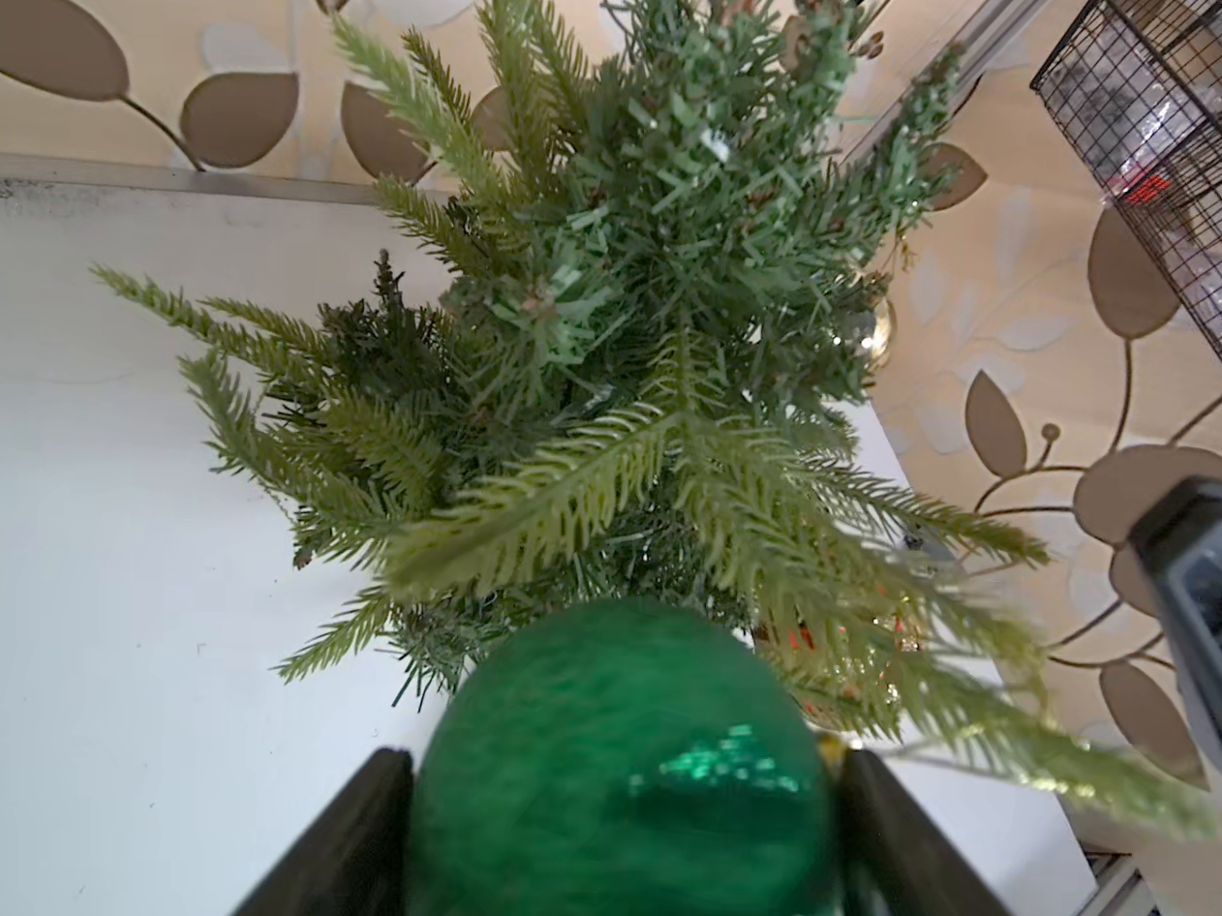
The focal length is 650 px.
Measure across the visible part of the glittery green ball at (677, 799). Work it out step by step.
Actual size ≈ 5.3 cm
Edges: (413, 799), (831, 799)
Size in the image = 831 - 413 = 418 px
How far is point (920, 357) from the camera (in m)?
0.77
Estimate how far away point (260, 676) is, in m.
0.37
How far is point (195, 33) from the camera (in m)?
0.42
